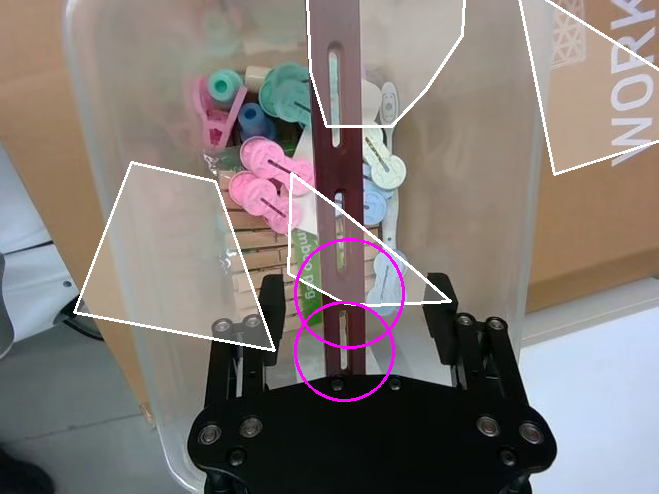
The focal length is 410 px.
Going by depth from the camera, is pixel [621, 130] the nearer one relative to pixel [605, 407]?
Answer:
Yes
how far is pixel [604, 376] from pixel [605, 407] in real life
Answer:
1.5 inches
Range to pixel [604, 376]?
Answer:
15.4 inches
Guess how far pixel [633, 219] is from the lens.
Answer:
15.0 inches
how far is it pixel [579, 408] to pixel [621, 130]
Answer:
10.6 inches
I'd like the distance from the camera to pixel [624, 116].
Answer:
13.7 inches
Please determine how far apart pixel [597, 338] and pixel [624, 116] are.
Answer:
7.9 inches
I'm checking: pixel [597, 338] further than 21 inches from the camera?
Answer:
No
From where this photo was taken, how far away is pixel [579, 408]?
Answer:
15.8 inches
